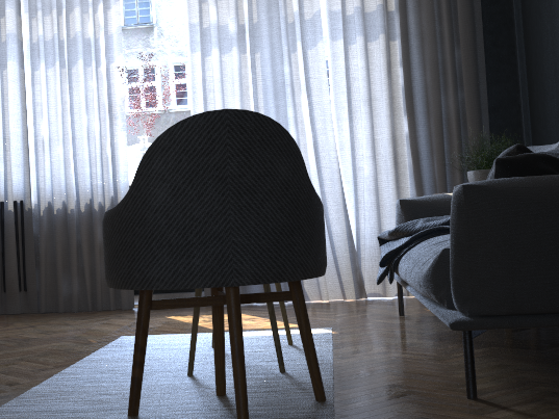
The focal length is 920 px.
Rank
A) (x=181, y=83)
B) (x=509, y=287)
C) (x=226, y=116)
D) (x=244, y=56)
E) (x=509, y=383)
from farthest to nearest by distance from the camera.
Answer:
(x=181, y=83)
(x=244, y=56)
(x=509, y=383)
(x=509, y=287)
(x=226, y=116)

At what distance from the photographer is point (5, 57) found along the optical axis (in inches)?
233

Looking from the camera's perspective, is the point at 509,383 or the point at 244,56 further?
the point at 244,56

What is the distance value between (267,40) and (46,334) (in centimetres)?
235

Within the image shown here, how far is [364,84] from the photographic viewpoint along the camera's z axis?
5.81 metres

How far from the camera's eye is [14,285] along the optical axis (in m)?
5.89

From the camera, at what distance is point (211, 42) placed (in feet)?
19.2

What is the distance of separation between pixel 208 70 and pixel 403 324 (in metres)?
2.26

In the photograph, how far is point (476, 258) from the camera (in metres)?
2.56

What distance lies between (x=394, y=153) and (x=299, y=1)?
1.12m

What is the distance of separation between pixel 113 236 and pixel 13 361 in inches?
59.0

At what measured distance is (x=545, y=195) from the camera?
99.4 inches

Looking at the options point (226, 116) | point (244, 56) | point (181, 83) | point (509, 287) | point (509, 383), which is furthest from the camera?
point (181, 83)

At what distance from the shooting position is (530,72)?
222 inches

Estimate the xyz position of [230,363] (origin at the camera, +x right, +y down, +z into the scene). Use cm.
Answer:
(-18, 56, 341)

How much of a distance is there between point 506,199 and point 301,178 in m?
0.55

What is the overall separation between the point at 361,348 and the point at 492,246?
1235mm

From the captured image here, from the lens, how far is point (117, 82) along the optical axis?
587 cm

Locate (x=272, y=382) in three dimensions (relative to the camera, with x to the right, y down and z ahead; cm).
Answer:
(-3, 55, 298)

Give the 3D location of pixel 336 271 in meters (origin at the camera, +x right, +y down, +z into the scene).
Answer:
(0.35, 0.38, 5.72)

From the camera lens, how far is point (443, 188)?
5725 millimetres

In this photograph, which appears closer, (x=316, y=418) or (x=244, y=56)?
(x=316, y=418)
